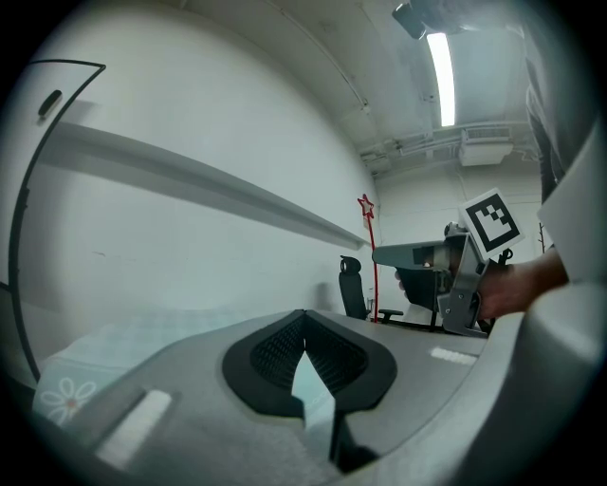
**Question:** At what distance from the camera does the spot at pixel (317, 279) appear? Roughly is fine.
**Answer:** About 143 cm

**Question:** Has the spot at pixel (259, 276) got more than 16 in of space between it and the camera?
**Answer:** Yes

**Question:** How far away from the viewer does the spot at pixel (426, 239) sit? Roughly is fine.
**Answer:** About 213 cm

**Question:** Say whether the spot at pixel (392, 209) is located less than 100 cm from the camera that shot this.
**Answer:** No

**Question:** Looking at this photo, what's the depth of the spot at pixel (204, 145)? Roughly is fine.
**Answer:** About 54 cm

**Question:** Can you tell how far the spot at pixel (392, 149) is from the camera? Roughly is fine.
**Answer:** About 204 cm

